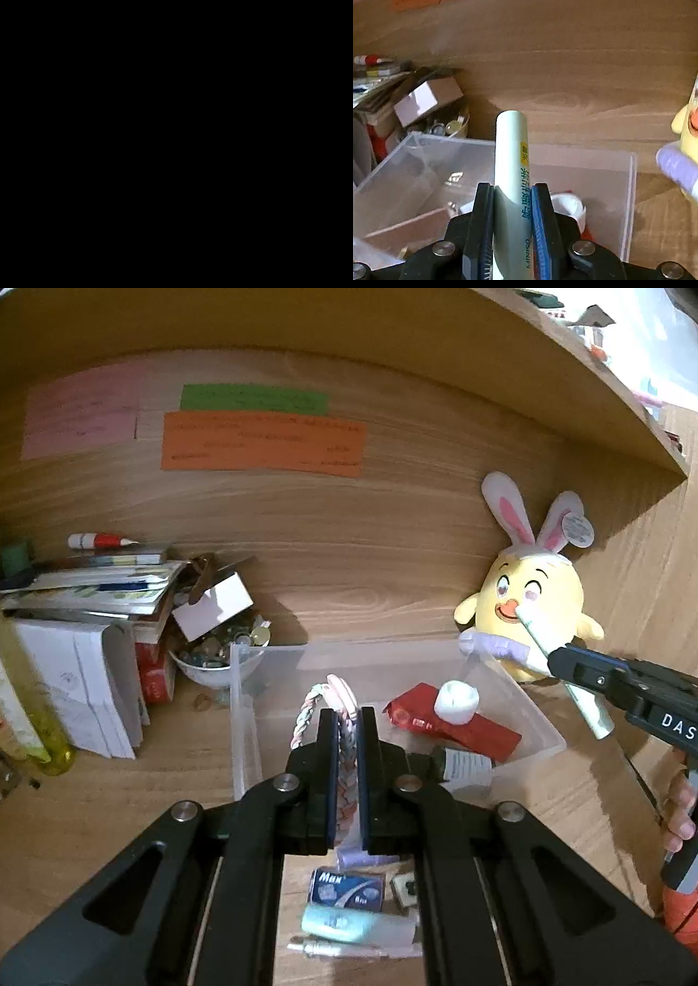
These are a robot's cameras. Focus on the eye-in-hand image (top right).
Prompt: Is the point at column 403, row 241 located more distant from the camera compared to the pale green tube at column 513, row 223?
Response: Yes.

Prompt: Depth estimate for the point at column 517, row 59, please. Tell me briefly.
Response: 36.8 cm or so.

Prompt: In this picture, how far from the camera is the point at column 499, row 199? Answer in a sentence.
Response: The depth is 11.9 cm.

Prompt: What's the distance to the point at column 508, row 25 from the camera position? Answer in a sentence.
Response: It's roughly 34.3 cm from the lens.

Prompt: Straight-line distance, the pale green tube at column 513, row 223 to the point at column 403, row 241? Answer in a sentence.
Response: That's roughly 20.9 cm.

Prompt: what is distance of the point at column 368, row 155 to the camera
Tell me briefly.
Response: Maybe 37.7 cm.

